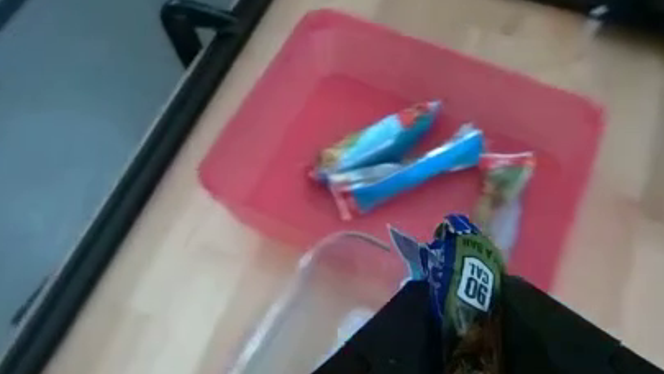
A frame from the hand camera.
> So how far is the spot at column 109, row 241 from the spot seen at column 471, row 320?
Approx. 0.384 m
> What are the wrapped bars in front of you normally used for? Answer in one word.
Eating
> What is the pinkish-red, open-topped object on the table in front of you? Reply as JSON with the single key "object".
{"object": "plastic bin"}
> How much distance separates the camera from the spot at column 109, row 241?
Approx. 0.422 m
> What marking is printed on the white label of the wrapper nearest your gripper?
"90 CAL" in dark print
